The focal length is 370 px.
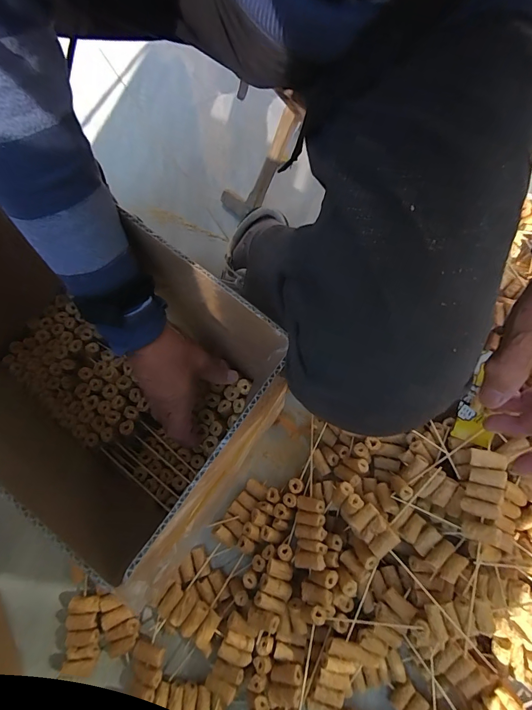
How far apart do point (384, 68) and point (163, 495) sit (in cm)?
47.3

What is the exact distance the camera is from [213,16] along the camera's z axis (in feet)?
1.108

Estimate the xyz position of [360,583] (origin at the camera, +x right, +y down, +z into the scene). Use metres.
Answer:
(0.116, 0.279, 0.447)

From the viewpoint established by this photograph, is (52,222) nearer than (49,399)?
Yes

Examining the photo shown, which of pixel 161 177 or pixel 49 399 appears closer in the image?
pixel 49 399

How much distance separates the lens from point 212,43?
0.358 m

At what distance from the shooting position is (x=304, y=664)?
449 mm

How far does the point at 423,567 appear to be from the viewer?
0.448 m

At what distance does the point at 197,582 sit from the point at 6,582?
0.258 m

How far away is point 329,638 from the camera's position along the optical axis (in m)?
0.440

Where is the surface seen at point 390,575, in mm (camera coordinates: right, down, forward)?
(160, 284, 470)

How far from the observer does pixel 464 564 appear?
1.433 ft

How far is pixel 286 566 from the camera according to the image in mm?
471

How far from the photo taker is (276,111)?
78.3cm

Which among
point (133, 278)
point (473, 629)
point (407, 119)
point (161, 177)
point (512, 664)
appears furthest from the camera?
point (161, 177)

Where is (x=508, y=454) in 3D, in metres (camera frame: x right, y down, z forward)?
(0.288, 0.118, 0.433)

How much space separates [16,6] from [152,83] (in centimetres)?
74.7

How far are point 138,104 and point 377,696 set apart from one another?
111.9cm

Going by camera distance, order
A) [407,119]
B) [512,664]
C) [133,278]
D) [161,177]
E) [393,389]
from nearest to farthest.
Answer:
[393,389]
[407,119]
[133,278]
[512,664]
[161,177]

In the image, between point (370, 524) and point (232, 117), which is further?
point (232, 117)

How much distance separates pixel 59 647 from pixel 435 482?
0.528 m

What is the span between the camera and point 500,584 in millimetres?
432

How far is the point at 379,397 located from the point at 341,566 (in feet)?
1.114
